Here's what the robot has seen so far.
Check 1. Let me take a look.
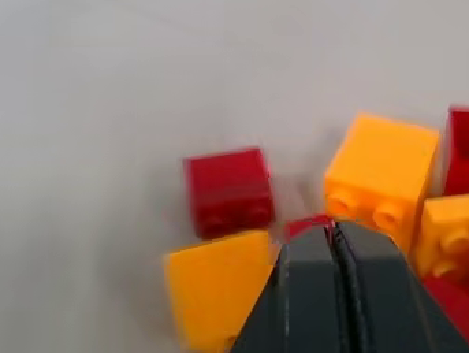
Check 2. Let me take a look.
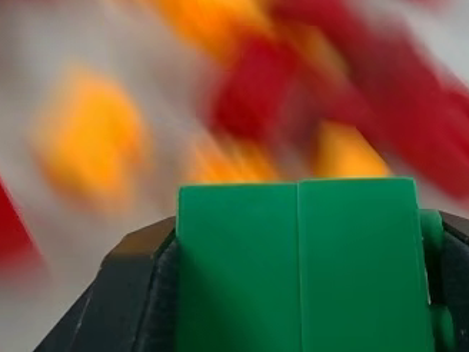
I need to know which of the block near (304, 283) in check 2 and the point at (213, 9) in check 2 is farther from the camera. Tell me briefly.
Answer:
The point at (213, 9) in check 2 is the more distant one.
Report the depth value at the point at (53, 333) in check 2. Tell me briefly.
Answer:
Close to 6.8 cm.
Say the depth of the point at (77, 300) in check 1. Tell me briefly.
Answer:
It's about 18.9 cm away.
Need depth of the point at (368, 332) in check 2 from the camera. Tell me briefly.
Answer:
It's 8.1 cm away.
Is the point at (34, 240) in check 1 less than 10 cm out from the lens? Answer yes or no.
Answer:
no
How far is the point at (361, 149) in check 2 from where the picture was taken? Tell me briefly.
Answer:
Depth: 19.3 cm.
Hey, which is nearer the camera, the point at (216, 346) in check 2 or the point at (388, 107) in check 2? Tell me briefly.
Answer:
It's the point at (216, 346) in check 2.
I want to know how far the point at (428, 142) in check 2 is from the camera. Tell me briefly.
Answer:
The depth is 20.0 cm.
